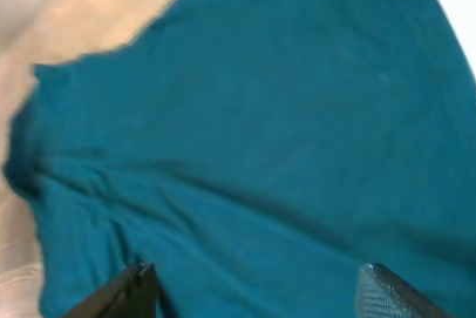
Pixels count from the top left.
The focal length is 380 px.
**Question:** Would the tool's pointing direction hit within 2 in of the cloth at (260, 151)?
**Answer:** Nope.

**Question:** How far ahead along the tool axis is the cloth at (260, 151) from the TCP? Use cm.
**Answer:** Around 23 cm.

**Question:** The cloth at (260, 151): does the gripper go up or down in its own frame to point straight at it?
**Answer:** Down.

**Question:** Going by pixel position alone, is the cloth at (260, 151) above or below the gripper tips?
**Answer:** Above.

